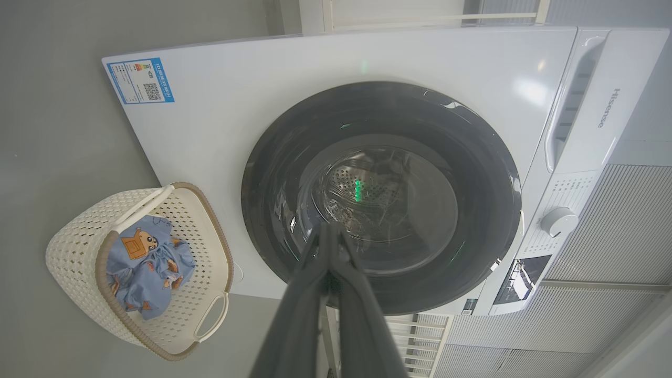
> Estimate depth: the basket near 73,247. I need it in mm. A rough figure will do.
Its depth is about 319 mm.
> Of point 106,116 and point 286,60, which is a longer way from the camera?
Point 106,116 is more distant.
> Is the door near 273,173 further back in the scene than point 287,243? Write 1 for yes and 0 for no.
0
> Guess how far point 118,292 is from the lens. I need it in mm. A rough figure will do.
It's roughly 385 mm from the lens.
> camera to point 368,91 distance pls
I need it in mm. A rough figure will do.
It's 331 mm away.
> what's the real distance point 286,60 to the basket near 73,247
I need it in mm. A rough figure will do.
About 368 mm, straight-line.
